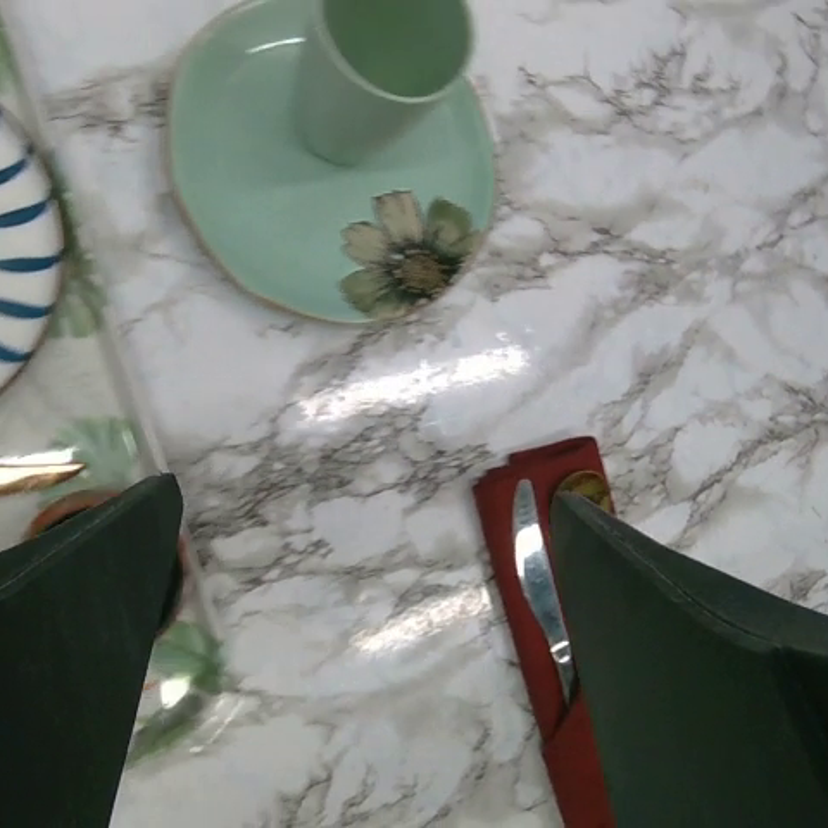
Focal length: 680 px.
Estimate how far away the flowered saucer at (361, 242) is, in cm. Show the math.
Physical size ≈ 19.4 cm
Opposite edges: (172, 91), (474, 249)
Size in pixels = √((474 - 172)² + (249 - 91)²) = 341 px
Depth = focal length × physical size / size in pixels = 680 × 19.4 / 341 = 38.7 cm
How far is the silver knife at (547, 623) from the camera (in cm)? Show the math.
Physical size ≈ 13.7 cm
Opposite edges: (516, 490), (564, 697)
Size in pixels = √((564 - 516)² + (697 - 490)²) = 212 px
Depth = focal length × physical size / size in pixels = 680 × 13.7 / 212 = 43.9 cm
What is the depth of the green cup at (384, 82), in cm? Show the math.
Physical size ≈ 8.0 cm
Opposite edges: (297, 82), (454, 82)
Size in pixels = 454 - 297 = 157 px
Depth = focal length × physical size / size in pixels = 680 × 8.0 / 157 = 34.6 cm
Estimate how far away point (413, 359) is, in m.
0.424
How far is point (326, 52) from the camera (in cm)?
29.8
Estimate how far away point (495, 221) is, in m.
0.448
